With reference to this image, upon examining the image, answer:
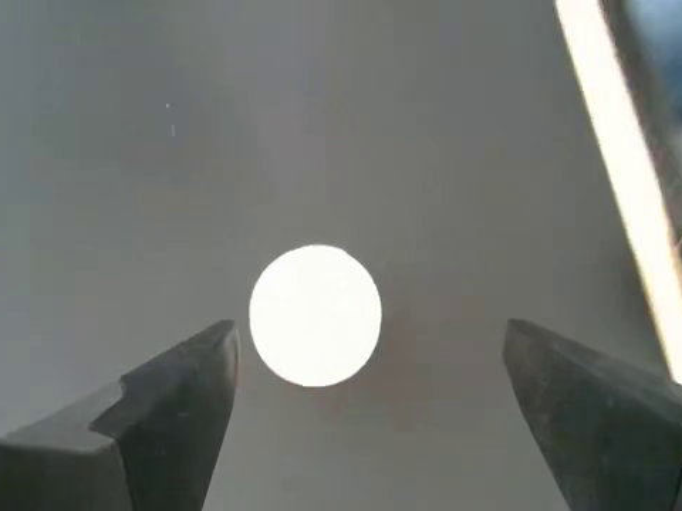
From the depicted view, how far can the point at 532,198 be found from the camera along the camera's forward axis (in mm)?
229

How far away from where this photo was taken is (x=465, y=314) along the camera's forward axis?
0.22 m

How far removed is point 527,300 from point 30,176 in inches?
10.52

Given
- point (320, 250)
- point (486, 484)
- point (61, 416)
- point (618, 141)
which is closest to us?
point (61, 416)

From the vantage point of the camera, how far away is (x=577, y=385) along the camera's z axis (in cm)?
7.9

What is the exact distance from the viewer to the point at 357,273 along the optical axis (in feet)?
0.54

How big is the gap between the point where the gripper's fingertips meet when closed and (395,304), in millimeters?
116

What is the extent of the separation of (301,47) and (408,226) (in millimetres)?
113

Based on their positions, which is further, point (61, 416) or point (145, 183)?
point (145, 183)

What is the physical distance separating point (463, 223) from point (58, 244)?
210mm

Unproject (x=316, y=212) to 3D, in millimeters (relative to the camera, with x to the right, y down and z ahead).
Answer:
(-13, -22, 233)

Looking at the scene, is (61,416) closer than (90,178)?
Yes

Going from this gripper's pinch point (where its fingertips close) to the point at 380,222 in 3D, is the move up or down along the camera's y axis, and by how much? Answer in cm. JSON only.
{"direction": "up", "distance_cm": 3.7}

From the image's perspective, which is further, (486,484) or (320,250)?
(486,484)

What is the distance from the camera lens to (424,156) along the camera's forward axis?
0.23 m

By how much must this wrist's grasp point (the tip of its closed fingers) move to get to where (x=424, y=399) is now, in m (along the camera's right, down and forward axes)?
(0.032, 0.048, 0.107)

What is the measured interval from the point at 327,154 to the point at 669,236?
0.560 feet

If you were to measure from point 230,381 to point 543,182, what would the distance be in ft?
0.63

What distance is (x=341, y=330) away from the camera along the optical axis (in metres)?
0.16

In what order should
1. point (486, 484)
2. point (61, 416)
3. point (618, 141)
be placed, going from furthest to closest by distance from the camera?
point (618, 141) → point (486, 484) → point (61, 416)

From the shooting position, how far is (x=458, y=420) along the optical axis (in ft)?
0.70

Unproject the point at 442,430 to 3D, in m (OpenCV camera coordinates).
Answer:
(0.047, 0.082, 0.214)

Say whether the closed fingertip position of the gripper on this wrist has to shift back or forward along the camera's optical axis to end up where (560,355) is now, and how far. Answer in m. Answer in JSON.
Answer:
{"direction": "back", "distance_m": 0.026}

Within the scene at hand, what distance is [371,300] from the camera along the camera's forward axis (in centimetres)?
16.1

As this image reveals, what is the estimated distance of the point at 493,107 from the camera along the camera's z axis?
0.24 meters

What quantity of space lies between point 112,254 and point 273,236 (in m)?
0.09

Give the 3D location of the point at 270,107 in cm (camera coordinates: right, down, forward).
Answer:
(-3.7, -7.8, 24.3)
